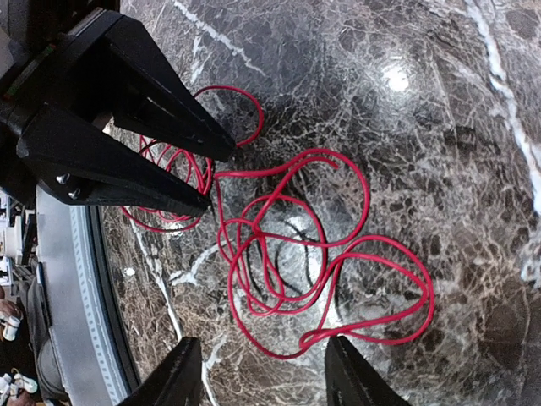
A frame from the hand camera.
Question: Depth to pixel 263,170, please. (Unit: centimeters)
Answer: Measured from the camera, pixel 263,170 is 15.3 centimeters away.

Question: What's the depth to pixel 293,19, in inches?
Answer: In this image, the depth of pixel 293,19 is roughly 5.7 inches.

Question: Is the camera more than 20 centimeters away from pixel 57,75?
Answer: nope

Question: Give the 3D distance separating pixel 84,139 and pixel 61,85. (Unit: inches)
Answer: The estimated distance from pixel 61,85 to pixel 84,139 is 1.1 inches.

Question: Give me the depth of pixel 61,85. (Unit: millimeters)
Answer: Pixel 61,85 appears at a camera distance of 87 millimeters.

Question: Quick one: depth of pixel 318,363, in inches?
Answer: The camera is separated from pixel 318,363 by 5.0 inches.

